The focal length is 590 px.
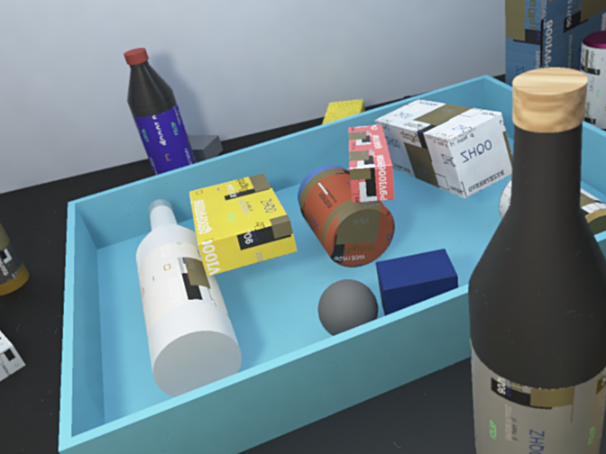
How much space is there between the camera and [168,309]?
534 millimetres

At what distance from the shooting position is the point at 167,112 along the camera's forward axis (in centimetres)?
83.6

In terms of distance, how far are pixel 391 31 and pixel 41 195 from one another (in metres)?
0.62

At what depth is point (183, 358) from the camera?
1.677 ft

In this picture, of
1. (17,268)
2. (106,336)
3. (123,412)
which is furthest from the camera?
(17,268)

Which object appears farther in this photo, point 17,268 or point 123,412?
point 17,268

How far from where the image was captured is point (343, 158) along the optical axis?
83.9cm

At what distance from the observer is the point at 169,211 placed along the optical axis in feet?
2.43

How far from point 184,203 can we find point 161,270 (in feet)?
0.74

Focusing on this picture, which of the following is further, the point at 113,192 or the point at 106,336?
the point at 113,192

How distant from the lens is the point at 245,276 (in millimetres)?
680

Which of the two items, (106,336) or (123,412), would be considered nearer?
(123,412)

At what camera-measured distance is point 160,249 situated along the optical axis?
2.031ft

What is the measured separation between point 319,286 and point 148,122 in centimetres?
36.9

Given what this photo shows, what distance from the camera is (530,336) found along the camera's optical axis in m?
0.28

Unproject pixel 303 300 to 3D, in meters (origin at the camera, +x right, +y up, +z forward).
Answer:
(0.001, -0.077, 0.625)

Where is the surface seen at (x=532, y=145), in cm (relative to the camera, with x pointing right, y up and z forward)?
(9.9, 3.5, 25.3)

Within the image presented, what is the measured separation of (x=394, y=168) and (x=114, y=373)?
44.3 centimetres

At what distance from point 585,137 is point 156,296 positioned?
20.01 inches

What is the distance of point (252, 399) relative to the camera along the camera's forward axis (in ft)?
1.52

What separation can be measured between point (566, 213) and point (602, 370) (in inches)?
3.74

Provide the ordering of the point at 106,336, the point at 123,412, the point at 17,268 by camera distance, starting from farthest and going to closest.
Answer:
the point at 17,268, the point at 106,336, the point at 123,412

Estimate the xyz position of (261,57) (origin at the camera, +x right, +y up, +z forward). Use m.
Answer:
(-0.067, 0.272, 0.957)
